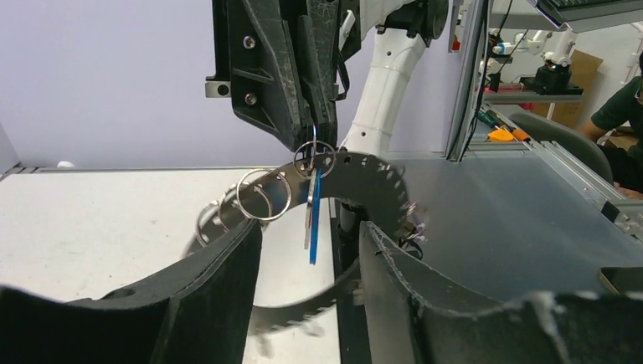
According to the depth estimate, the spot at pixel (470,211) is 67 cm from the camera.
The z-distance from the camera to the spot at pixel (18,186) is 76 cm.
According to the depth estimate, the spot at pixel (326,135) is 15 cm from the camera.
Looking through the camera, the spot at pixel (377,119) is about 52 cm away.
